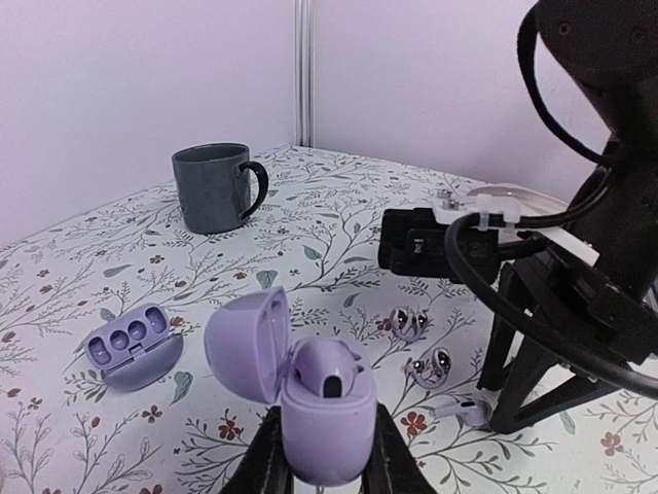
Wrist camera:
Q1. Please report the distance between the lens and the case at (324, 404). [cm] Round it. Reply in plain English.
A1. The range from the camera to the case at (324, 404) is 6 cm.

Q2. How far does the small socketed tray at (132, 347) lie from the point of view of this shot? [cm] Round it. Reply in plain English.
A2. The distance from the camera to the small socketed tray at (132, 347) is 20 cm.

Q3. Which is farther from the spot the photo was taken from, the mug at (214, 187) or the spot at pixel (327, 53)? Reply in plain English.
A3. Between the mug at (214, 187) and the spot at pixel (327, 53), the greater distance from the camera belongs to the spot at pixel (327, 53).

Q4. Between the mug at (214, 187) and the case at (324, 404), what's the distance? [cm] Round it. Reply in plain English.
A4. The estimated distance from the case at (324, 404) to the mug at (214, 187) is 33 cm.

